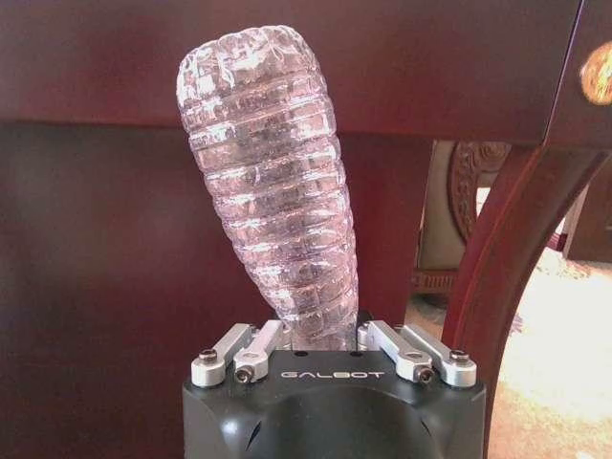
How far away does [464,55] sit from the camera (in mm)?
257

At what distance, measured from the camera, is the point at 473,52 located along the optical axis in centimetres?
25.6

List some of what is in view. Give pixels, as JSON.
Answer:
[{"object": "clear ribbed plastic bottle", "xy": [270, 183]}]

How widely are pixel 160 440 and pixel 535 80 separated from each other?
76.2cm

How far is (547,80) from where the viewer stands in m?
0.266

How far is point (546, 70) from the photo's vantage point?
0.866 ft

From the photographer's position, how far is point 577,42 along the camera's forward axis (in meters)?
0.257

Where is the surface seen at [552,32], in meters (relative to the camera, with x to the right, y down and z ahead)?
(0.173, -0.138, 0.256)

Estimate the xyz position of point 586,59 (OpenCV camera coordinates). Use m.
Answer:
(0.200, -0.121, 0.261)

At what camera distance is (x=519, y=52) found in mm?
260

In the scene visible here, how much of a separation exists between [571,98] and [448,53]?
9.9 centimetres

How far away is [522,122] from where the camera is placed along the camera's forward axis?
0.901ft

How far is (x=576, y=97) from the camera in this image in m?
0.268
